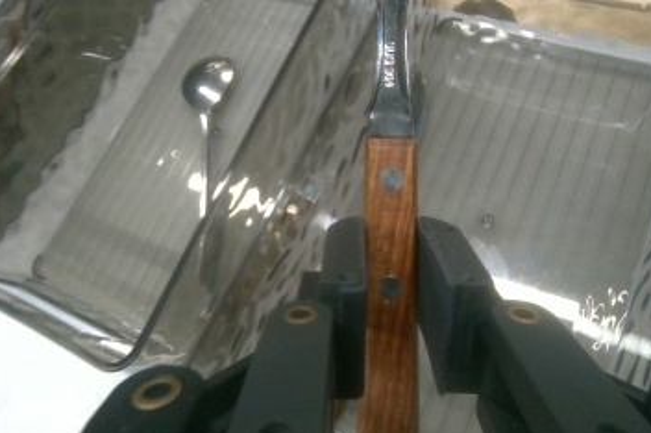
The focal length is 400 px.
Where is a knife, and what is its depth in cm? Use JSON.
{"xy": [389, 402], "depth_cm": 8.4}
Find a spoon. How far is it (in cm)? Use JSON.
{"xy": [209, 78], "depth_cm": 27.8}
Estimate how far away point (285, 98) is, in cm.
18.6
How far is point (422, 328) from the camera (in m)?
0.08
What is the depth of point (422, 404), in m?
0.19
